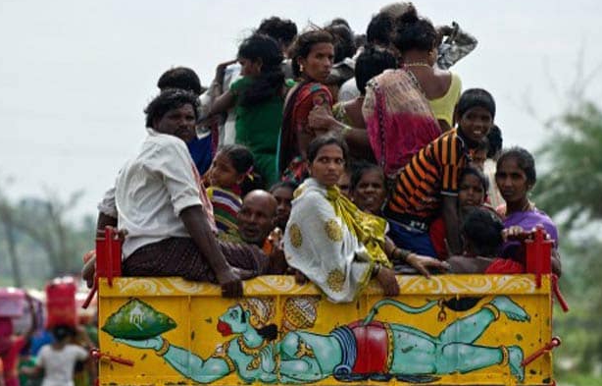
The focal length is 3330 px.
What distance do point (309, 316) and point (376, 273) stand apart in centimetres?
32

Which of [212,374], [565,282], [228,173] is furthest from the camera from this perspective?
[565,282]

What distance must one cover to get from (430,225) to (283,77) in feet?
9.17

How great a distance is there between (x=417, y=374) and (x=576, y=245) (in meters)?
56.4

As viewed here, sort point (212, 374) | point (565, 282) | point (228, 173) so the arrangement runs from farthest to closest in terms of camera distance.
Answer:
point (565, 282)
point (228, 173)
point (212, 374)

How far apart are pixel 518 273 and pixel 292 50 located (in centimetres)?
378

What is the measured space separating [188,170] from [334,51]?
4.61 metres

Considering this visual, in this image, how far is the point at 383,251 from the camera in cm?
1412

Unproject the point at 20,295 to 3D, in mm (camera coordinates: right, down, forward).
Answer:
(-3033, 1101, 35982)

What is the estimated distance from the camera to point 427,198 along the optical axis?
15201mm

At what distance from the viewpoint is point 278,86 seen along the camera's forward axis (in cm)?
1783

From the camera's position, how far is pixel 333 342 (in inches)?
521

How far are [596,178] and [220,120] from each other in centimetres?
4456

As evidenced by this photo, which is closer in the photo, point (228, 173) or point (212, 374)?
point (212, 374)

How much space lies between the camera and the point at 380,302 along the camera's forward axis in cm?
1326

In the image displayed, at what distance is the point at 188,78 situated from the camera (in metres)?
17.7

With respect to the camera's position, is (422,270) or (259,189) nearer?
(422,270)

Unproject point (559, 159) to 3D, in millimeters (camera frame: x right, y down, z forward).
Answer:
(4939, -637, 63667)

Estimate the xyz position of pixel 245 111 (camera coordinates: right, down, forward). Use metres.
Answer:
(-0.30, -0.44, 18.00)

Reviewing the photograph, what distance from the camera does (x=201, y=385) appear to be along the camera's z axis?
13.1 metres

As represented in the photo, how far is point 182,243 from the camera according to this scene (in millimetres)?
13627

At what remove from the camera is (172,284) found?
43.3 ft

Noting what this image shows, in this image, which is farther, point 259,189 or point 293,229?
point 259,189
